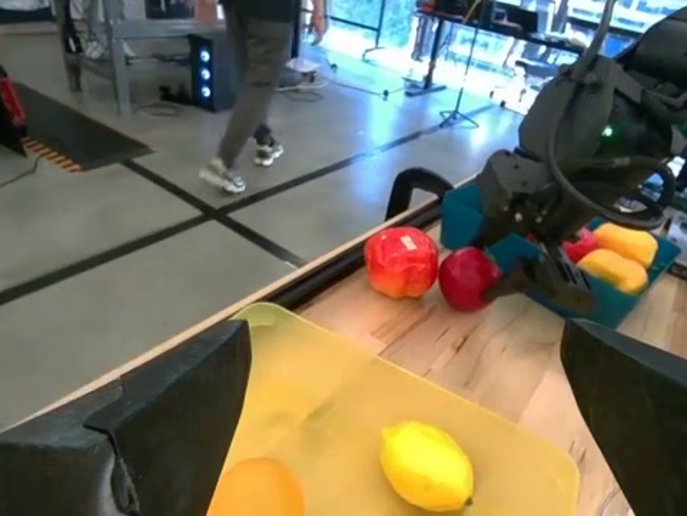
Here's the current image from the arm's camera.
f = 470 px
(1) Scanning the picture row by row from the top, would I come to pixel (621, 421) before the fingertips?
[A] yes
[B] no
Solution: [B] no
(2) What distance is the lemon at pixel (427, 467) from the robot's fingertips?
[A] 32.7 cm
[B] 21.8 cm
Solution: [B] 21.8 cm
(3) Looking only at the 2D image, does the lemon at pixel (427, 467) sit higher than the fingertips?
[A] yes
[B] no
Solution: [B] no
